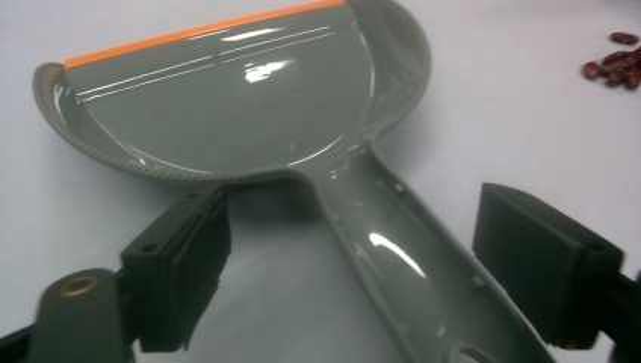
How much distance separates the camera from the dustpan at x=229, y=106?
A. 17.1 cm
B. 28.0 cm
A
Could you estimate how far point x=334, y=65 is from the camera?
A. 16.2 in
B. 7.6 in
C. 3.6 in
B
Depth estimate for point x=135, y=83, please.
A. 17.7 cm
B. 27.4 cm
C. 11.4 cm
A
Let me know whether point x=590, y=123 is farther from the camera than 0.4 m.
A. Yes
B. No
B
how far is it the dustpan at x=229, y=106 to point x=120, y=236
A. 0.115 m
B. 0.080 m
B
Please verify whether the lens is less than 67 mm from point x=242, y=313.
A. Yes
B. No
B
